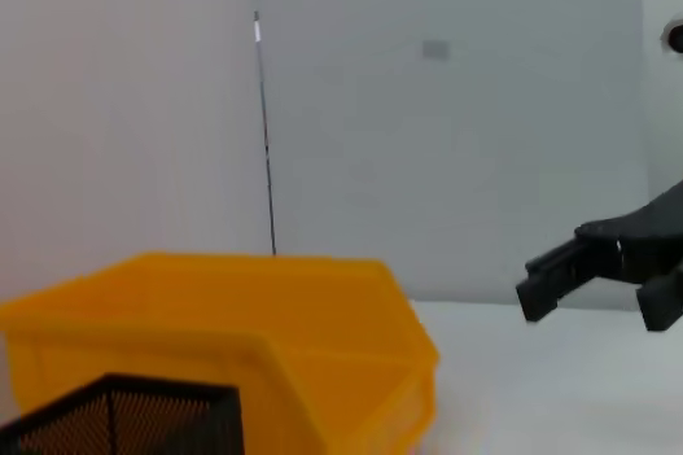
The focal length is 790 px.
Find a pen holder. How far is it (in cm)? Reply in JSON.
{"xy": [131, 418], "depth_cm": 35.4}
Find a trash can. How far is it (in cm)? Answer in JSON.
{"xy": [258, 340], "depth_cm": 36.7}
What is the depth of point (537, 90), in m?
0.773
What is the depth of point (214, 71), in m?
0.770
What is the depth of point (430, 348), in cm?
48.6
